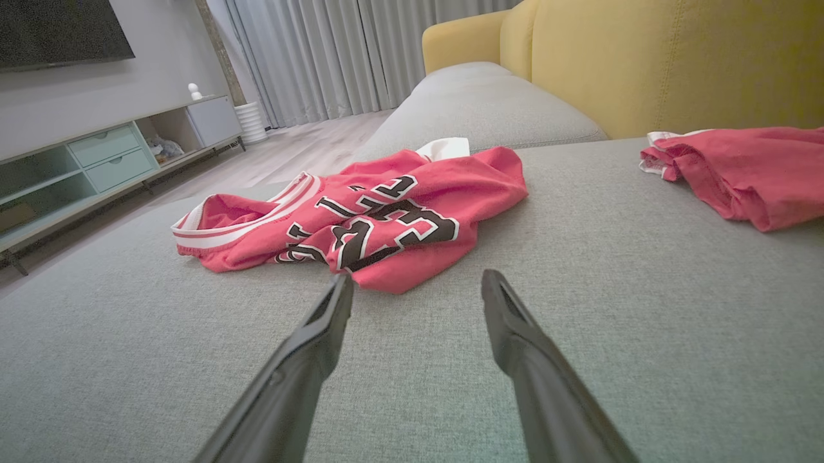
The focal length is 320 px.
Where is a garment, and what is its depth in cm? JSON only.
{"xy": [382, 219], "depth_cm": 23.7}
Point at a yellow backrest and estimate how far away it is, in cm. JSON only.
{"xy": [662, 65], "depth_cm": 49.2}
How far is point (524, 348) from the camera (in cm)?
7.6
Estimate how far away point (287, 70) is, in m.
3.526
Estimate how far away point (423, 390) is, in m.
0.171
